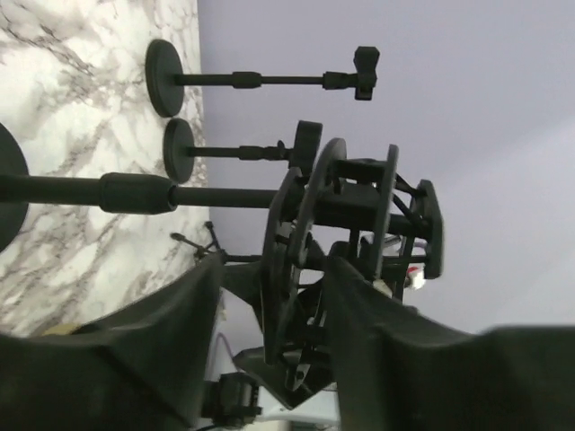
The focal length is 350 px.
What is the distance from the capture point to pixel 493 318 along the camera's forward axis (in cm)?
86.7

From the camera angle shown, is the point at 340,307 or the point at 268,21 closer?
the point at 340,307

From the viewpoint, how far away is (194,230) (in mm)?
702

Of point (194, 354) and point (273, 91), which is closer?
point (194, 354)

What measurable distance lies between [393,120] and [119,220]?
577 mm

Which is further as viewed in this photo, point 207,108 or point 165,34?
point 207,108

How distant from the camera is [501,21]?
674mm

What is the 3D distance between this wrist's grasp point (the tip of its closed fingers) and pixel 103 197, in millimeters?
113

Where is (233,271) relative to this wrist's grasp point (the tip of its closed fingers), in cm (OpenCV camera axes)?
(-4.9, 3.1, 19.2)

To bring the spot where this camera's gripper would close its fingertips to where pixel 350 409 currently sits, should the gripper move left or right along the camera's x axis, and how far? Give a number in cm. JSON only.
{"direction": "right", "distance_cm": 2.1}

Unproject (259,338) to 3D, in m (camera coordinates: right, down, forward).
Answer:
(-0.084, 0.325, 0.959)

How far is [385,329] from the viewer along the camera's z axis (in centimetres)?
7.0

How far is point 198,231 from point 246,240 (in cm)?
15.6

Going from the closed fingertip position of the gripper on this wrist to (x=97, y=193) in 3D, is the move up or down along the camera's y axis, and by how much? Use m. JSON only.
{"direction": "up", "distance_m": 0.034}

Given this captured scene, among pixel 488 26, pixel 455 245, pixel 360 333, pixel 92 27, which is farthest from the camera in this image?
pixel 455 245

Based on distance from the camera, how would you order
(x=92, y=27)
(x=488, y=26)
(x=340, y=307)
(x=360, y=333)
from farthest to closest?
(x=488, y=26) > (x=92, y=27) > (x=340, y=307) > (x=360, y=333)

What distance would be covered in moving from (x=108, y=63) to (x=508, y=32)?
0.72 meters

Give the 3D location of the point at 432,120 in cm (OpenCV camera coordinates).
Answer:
(30.2, -21.0, 74.1)

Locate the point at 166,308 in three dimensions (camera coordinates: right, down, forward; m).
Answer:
(-0.031, 0.022, 0.087)

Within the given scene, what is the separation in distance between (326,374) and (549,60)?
29.94 inches

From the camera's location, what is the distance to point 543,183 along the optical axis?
0.76m

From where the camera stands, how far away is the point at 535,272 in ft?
2.70

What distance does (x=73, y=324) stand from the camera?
345mm

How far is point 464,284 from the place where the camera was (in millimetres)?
847

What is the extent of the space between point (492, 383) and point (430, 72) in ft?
2.62

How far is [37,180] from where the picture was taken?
206mm

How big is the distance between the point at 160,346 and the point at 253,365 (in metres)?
0.21
